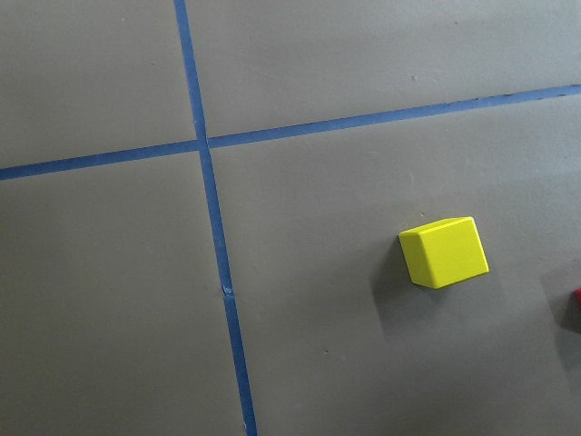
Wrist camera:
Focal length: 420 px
> Give me the range from the camera to the yellow block near [444, 252]. In inches, please. Just the number.
13.6
> Depth to the spot at pixel [285, 145], please. In inches, please. Just the number.
15.3
> Please report the distance between the lens and the spot at pixel [40, 71]. In inches, please. Just the number.
14.6
> What's the distance from my viewpoint to the spot at pixel [428, 387] (inches)? Just the number.
15.2
> How far does the camera sit from the spot at pixel [412, 193] (inches)? Just the number.
15.6
> Compute the depth of the spot at pixel [449, 327] in camera coordinates. In inches, please. Just the number.
15.4
> Could you estimate how far the spot at pixel [524, 182] is from the camera (inches)? Just the number.
16.1
